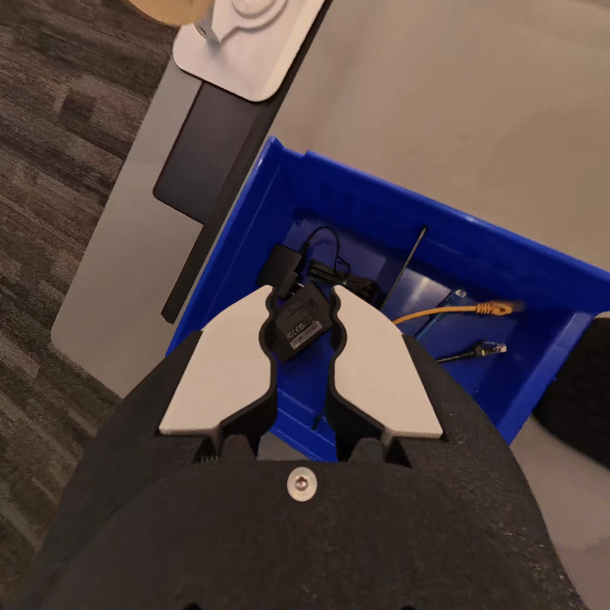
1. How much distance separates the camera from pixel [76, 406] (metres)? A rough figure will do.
Approx. 1.33 metres.
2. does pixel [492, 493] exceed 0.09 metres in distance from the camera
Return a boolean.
False
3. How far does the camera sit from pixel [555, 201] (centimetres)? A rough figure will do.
Approx. 25 centimetres.
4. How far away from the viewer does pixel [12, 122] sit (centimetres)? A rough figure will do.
Approx. 142 centimetres.
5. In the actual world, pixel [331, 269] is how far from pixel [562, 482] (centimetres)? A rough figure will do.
Approx. 31 centimetres.
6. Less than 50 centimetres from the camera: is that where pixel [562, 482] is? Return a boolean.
True
